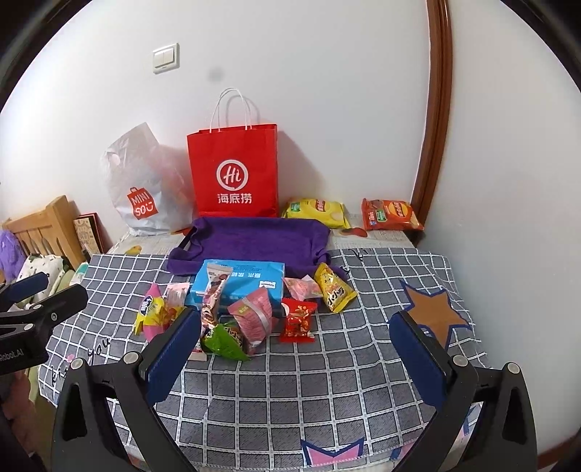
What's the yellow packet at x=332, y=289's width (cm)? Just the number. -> 4.5
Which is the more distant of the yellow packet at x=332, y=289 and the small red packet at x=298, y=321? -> yellow packet
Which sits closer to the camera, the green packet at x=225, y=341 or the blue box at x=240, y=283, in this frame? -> green packet
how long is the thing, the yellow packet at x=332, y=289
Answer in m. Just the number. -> 0.083
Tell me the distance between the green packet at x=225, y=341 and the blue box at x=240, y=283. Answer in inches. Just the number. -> 4.1
